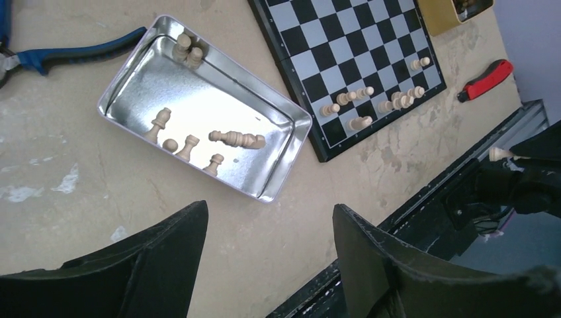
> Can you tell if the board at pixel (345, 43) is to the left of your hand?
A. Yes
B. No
B.
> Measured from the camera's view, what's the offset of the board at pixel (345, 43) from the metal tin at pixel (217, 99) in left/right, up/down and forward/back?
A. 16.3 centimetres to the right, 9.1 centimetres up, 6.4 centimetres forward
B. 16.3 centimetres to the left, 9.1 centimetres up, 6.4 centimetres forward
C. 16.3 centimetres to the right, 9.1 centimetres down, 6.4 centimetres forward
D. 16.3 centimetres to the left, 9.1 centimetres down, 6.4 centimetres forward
A.
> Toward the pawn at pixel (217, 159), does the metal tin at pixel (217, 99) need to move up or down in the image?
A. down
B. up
A.
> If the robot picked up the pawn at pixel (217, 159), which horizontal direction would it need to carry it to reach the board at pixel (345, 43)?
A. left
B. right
B.
